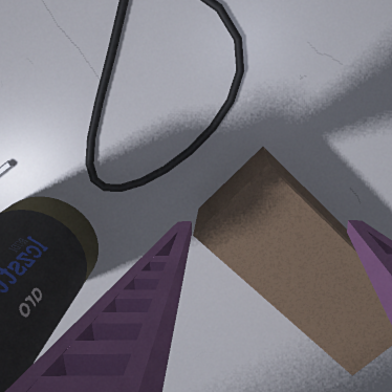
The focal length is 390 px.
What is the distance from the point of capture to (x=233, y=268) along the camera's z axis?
0.145 m

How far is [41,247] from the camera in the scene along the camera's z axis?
14.1cm

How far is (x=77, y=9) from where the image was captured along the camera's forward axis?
0.474 ft

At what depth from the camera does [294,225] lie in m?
0.137

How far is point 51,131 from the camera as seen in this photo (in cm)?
16.2

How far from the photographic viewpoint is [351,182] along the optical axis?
0.520 ft

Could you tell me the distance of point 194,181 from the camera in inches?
6.47

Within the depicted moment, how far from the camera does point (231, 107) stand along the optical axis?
0.499ft
